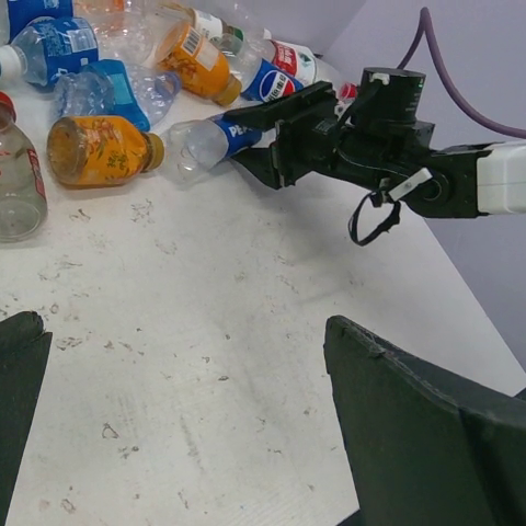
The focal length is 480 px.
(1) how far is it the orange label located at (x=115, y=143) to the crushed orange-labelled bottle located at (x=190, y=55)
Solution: 20.8 centimetres
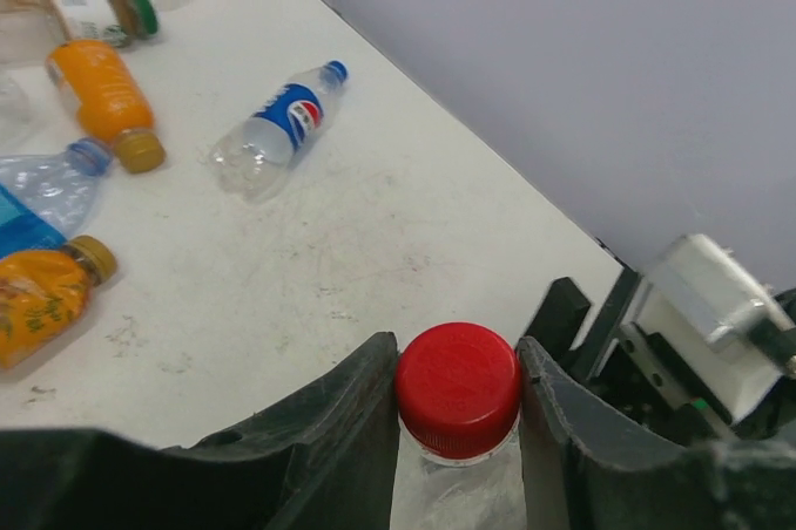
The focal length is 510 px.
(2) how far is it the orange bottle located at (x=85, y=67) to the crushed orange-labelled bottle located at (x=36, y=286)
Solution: 22.0 centimetres
